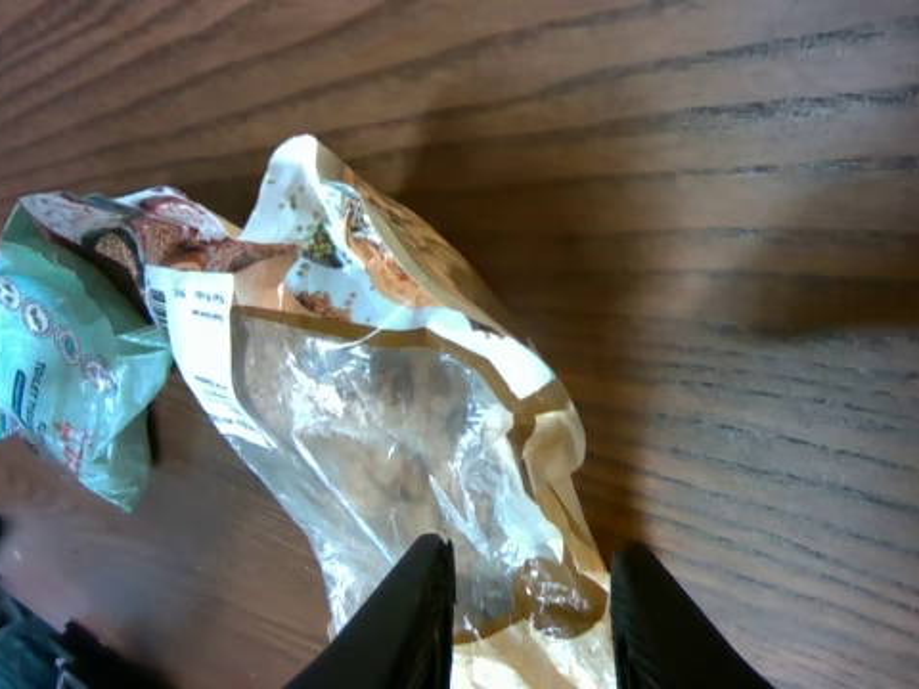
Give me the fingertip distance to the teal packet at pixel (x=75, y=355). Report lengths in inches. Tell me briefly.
About 8.0 inches from the teal packet at pixel (x=75, y=355).
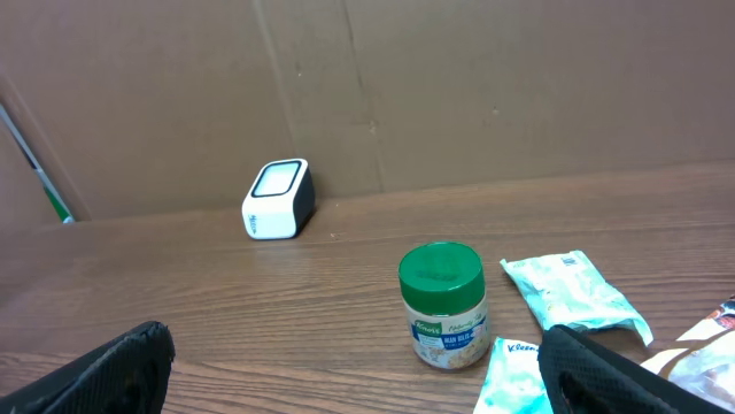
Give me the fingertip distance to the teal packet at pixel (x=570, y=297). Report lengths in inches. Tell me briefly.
About 10.9 inches from the teal packet at pixel (x=570, y=297).
